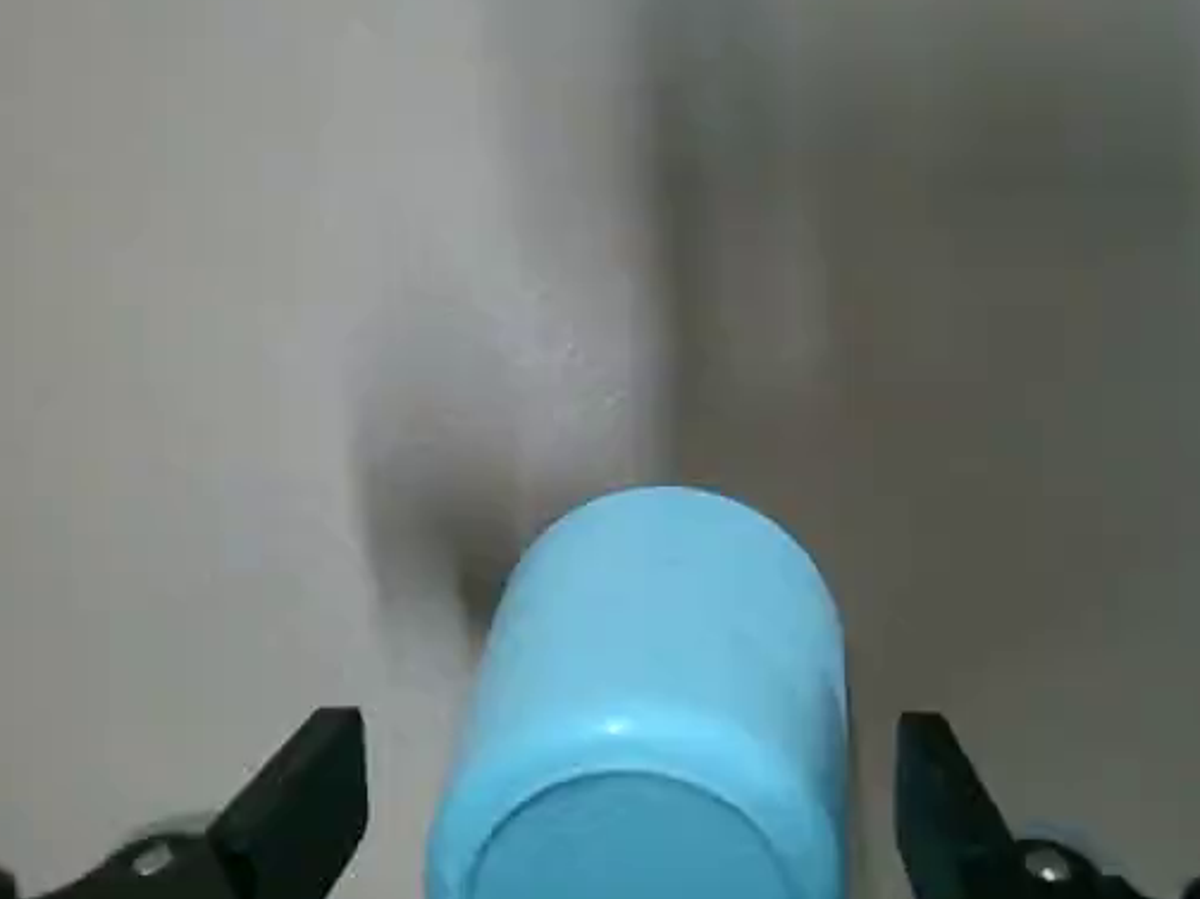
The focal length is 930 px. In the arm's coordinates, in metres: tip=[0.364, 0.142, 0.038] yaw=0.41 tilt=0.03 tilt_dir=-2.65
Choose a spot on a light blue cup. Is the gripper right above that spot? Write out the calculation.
Light blue cup: pixel (645, 671)
Spot straight below the gripper: (637, 732)
Error right in the image: about 0.004 m
Error up in the image: about 0.024 m
Image right, in the arm's axes = (cos(yaw), sin(yaw)) = (cos(0.41), sin(0.41)) = (0.917, 0.399)
Image up, in the arm's axes = (-sin(yaw), cos(yaw)) = (-0.399, 0.917)
Move = error right * image right + error up * image up = 0.004 * (0.917, 0.399) + 0.024 * (-0.399, 0.917) = (-0.006, 0.024) m
Goal = tip + move = (0.364, 0.142) + (-0.006, 0.024) = (0.358, 0.166) m
Length of the move = sqrt((-0.006)^2 + 0.024^2) = 0.025 m
Lined up (within 0.02 m)? 0.025 >= 0.02, so no
